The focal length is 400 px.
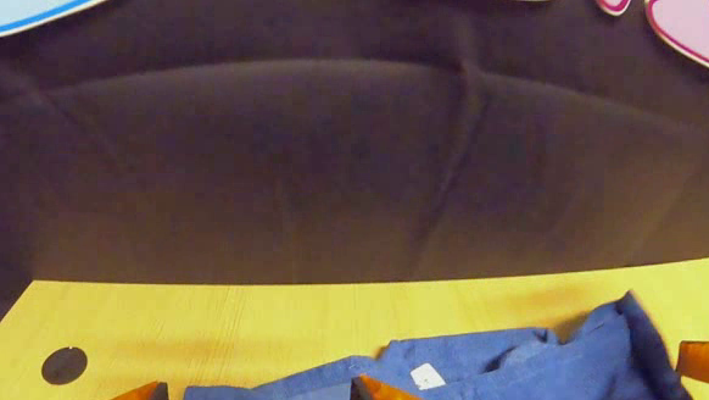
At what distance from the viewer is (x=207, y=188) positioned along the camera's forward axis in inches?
11.73

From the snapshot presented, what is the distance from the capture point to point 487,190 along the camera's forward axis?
0.335 meters

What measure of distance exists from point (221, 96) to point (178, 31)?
0.061 metres

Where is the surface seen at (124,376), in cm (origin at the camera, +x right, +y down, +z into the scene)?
(-22.3, 19.9, 30.1)

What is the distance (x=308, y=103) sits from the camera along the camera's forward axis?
0.262m

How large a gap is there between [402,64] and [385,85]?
0.071ft

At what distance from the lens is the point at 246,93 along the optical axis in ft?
0.819

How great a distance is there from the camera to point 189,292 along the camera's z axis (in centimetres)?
38.8

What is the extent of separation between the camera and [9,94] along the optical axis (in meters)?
0.202

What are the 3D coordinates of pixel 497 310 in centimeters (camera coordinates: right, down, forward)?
(16.3, 12.7, 39.4)

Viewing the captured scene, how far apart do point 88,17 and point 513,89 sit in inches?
11.71

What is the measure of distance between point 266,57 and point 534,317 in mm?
387

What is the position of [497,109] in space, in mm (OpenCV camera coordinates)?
(111, -79, 277)

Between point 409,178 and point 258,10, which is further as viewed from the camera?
point 409,178

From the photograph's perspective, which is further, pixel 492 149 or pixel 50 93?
pixel 492 149

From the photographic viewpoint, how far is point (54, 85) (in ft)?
0.686

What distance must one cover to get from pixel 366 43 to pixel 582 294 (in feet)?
1.333

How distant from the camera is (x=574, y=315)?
391 mm

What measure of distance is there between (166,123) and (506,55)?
25.1cm

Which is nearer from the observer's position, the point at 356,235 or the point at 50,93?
the point at 50,93

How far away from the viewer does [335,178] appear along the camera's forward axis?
0.308 metres
